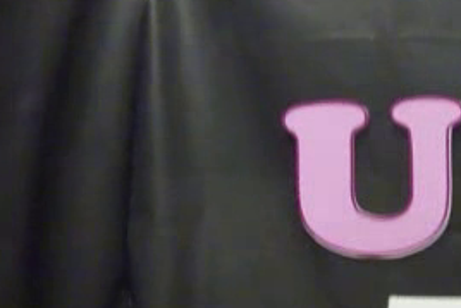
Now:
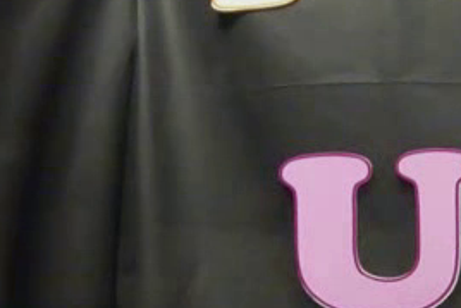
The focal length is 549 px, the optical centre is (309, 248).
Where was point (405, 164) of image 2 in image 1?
[398, 111]
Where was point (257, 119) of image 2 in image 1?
[261, 73]
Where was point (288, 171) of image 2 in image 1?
[290, 118]
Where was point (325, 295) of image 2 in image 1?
[325, 233]
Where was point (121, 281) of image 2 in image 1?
[132, 226]
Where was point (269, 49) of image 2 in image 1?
[272, 8]
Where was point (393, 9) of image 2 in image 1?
out of view
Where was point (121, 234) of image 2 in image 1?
[132, 182]
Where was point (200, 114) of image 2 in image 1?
[207, 69]
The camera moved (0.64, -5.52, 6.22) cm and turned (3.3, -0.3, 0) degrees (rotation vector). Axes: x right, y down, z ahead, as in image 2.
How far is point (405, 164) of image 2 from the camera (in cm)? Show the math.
Same point in image 1: (398, 111)
Lens distortion: too large to triangulate
Depth ≈ 82.5 cm
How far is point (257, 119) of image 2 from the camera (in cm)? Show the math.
Same point in image 1: (261, 73)
Lens distortion: too large to triangulate
Depth ≈ 88.4 cm
